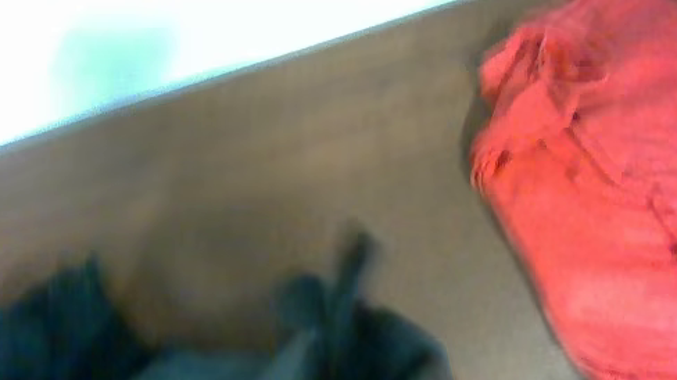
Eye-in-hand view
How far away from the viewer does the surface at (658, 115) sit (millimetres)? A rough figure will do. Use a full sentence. In this image, the depth of the surface at (658, 115) is roughly 349 mm.
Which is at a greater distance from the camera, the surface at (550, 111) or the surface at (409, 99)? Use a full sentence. Of the two, the surface at (550, 111) and the surface at (409, 99), the farther is the surface at (409, 99).
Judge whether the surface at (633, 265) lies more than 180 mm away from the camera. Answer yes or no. yes
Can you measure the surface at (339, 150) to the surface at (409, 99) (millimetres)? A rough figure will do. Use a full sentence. The distance from the surface at (339, 150) to the surface at (409, 99) is 86 mm.
